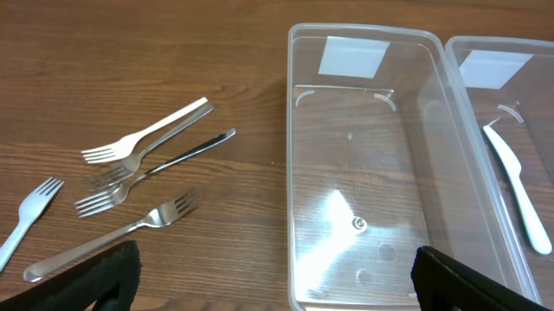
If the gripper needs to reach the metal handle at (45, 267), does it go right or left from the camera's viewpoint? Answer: Left.
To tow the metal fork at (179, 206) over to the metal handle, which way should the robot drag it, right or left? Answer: Left.
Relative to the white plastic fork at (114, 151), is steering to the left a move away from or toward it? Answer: Toward.
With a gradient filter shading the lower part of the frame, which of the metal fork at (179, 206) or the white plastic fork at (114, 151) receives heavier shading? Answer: The metal fork.
